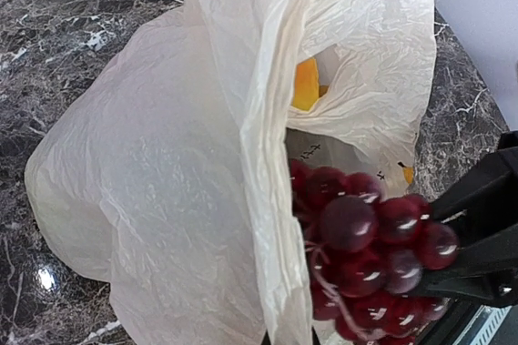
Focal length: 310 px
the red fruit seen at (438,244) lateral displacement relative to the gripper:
6.0 centimeters right
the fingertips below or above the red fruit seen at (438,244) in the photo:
below
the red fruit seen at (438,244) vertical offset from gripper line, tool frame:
0.8 centimeters up
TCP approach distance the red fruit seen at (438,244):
2.6 centimeters
